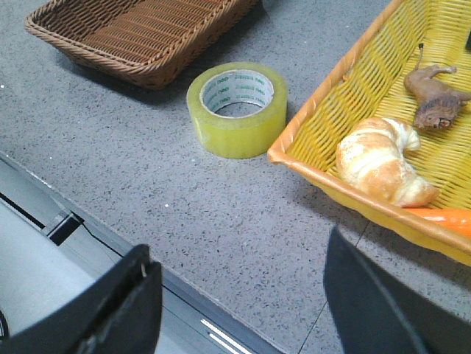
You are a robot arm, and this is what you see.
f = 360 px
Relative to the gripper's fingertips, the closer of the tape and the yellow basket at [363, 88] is the tape.
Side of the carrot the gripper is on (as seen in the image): left
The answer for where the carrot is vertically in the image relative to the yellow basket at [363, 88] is down.
